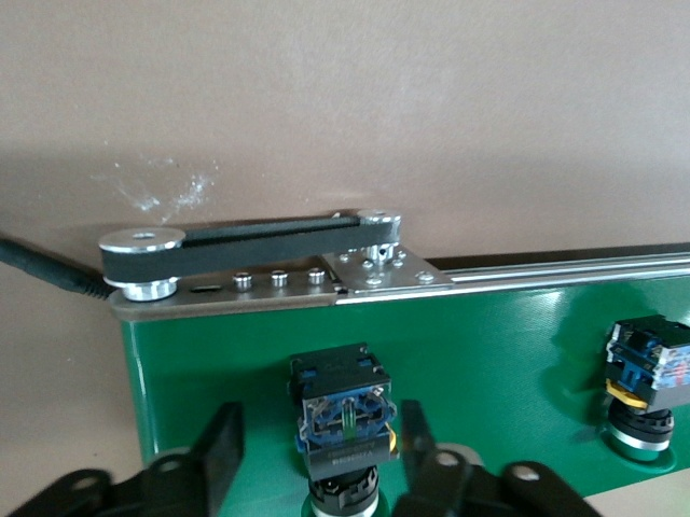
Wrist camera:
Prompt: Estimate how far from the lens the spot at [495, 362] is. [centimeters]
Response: 20.2 centimeters.

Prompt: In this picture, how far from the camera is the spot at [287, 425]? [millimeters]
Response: 178 millimeters.

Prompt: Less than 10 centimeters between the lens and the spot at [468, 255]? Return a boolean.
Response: False

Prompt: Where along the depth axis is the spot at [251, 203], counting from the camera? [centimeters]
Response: 21.2 centimeters.

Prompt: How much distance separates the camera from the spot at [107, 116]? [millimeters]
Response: 182 millimeters.

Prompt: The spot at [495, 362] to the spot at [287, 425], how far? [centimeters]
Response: 10.3 centimeters.

